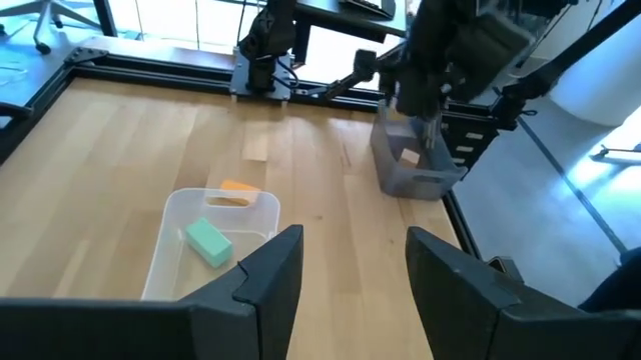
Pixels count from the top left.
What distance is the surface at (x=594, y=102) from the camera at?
approximately 288.9 cm
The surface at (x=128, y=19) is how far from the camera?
approximately 225.2 cm
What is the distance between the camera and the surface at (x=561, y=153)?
approximately 254.9 cm
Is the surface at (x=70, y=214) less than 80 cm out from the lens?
yes
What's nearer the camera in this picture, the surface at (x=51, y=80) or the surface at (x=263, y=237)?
the surface at (x=263, y=237)
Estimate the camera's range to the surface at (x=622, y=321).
approximately 3.5 cm
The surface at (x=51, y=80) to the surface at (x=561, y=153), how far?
approximately 309.2 cm
